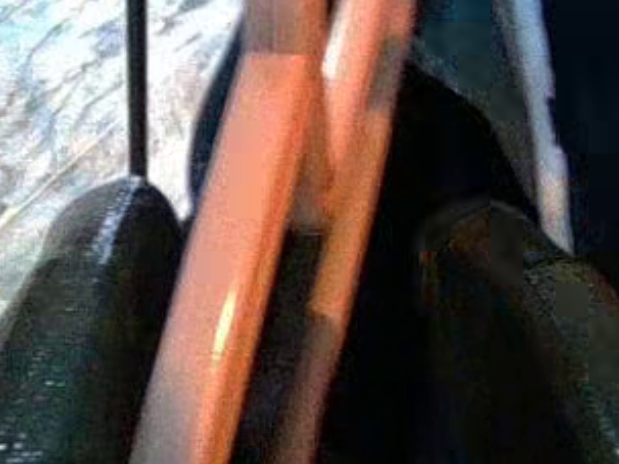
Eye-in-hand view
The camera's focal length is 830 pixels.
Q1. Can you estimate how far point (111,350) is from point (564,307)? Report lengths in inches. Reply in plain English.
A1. As the crow flies, point (564,307) to point (111,350) is 1.5 inches.

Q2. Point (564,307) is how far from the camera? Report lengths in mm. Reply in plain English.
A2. From the lens, point (564,307) is about 74 millimeters away.

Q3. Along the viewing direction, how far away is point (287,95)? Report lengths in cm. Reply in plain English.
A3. The z-distance from the camera to point (287,95) is 7.7 centimeters.

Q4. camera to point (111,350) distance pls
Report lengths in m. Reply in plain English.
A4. Looking through the camera, point (111,350) is about 0.068 meters away.

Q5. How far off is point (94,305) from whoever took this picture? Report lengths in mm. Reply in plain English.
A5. Point (94,305) has a depth from the camera of 72 millimeters.

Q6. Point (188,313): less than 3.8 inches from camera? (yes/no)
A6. Yes

